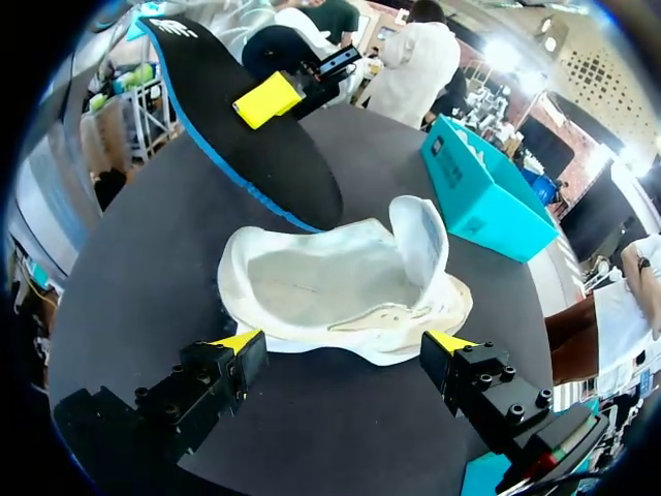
Seen from the camera, which is farther off, the spot at x=211, y=242 or the spot at x=475, y=119?
Answer:
spot at x=475, y=119
How far away from the viewer does the spot at x=265, y=428 sit, in inches?
Answer:
5.9
Tell me which of the spot at x=460, y=95 and the spot at x=400, y=428 sits nearer to the lens.
Answer:
spot at x=400, y=428
